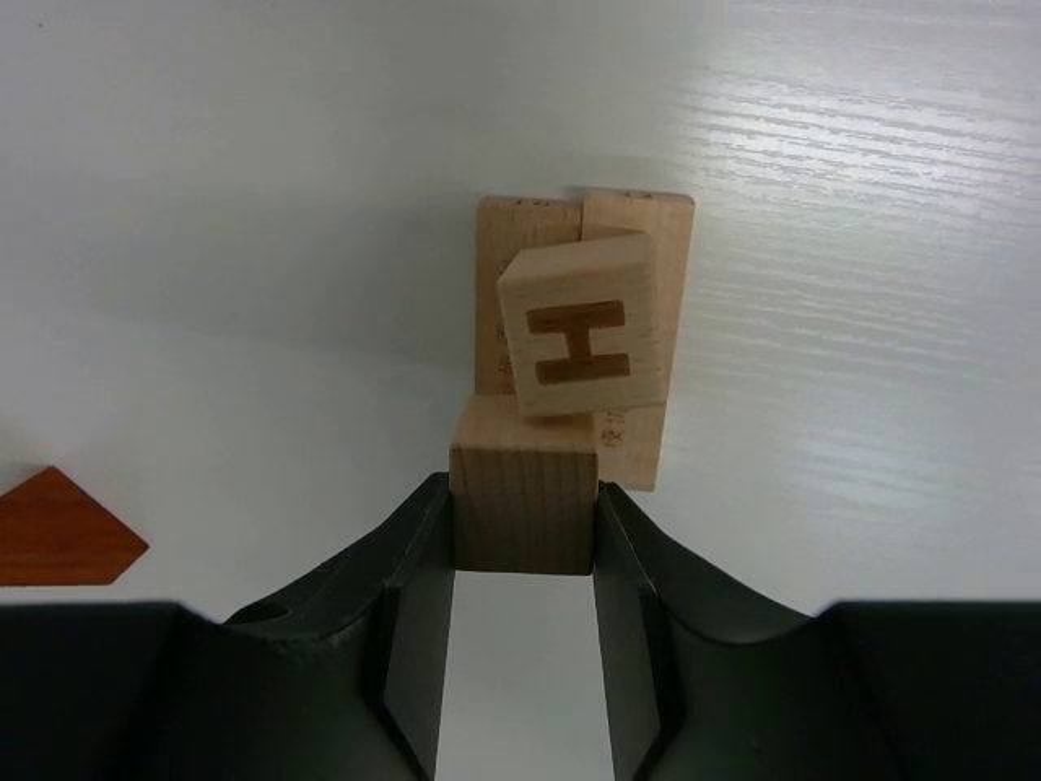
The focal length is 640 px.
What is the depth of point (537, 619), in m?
0.21
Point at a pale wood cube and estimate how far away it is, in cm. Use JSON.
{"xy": [522, 475], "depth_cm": 12.7}
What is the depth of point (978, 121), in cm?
13.6
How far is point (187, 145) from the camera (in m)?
0.16
